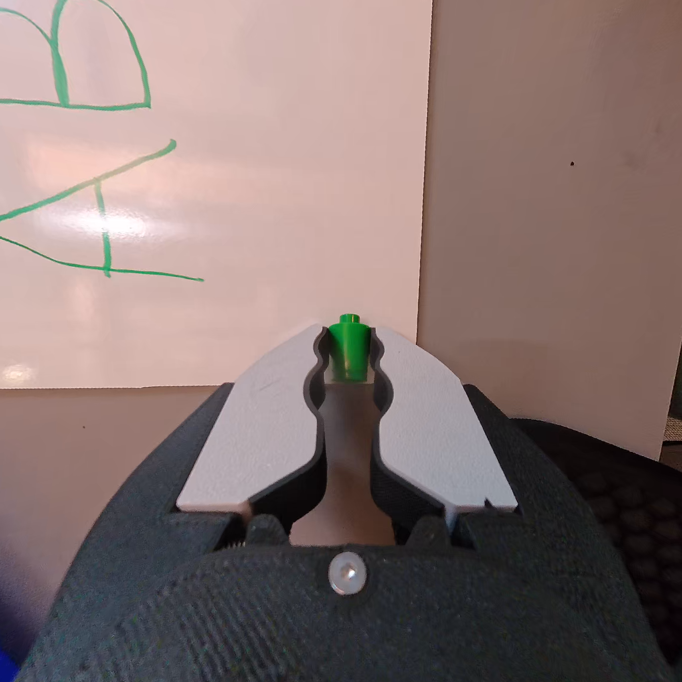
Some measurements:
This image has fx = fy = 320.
Q: At what distance from the camera does the spot at (x=623, y=296) appear?
A: 0.161 m.
Q: hey which is further back, the spot at (x=396, y=32) or the spot at (x=229, y=479)
A: The spot at (x=396, y=32).
Q: From the viewpoint of this shot, is the spot at (x=409, y=260) under 0.1 m away?
A: No.
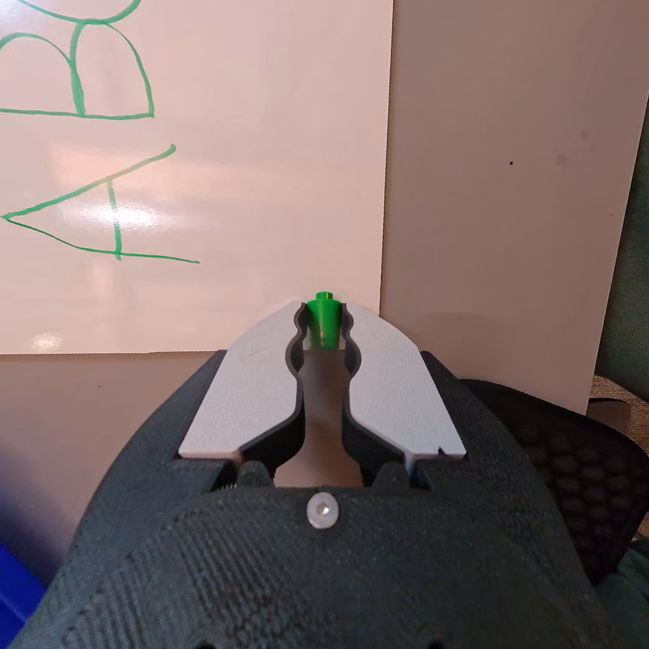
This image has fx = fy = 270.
Q: At what distance from the camera does the spot at (x=157, y=173) appear?
A: 0.131 m.
Q: hey which is further back, the spot at (x=562, y=351) or the spot at (x=374, y=404)
A: The spot at (x=562, y=351).
Q: From the viewpoint of this shot, is the spot at (x=354, y=8) under 0.2 m away?
A: Yes.
